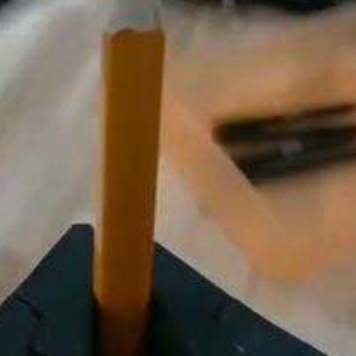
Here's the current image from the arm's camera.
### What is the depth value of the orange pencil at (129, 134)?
7.3cm

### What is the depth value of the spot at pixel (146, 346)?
7.9cm

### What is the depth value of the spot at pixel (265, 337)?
6.9cm

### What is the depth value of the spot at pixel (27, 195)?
44.3cm

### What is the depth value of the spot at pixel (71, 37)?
58.5cm

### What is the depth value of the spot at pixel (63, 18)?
60.7cm

